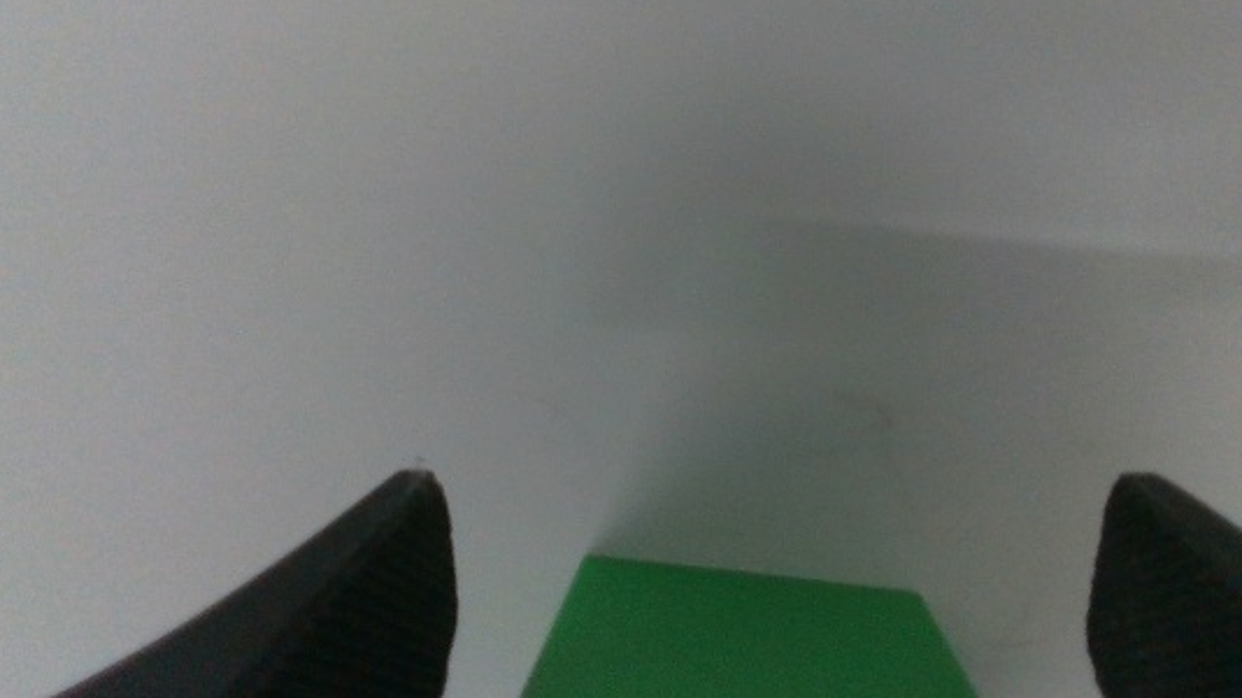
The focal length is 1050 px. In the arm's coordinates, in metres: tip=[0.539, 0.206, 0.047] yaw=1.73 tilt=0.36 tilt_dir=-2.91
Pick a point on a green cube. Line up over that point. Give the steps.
Green cube: pixel (759, 643)
Where the gripper would land: (766, 500)
Offset right in the picture ≈ -0.001 m
Offset up in the picture ≈ -0.018 m
Picture right, in the arm's axes = (cos(yaw), sin(yaw)) = (cos(1.73), sin(1.73)) = (-0.159, 0.987)
Picture up, in the arm's axes = (-sin(yaw), cos(yaw)) = (-0.987, -0.159)
Move = offset right × picture right + offset up × picture up = -0.001 × (-0.159, 0.987) + (-0.018) × (-0.987, -0.159) = (0.018, 0.002) m
New position = tip + move = (0.539, 0.206) + (0.018, 0.002) = (0.557, 0.208) m
Length of the move = √(0.018² + 0.002²) = 0.018 m
Already lined up (within 0.02 m)? 0.018 < 0.02, so yes
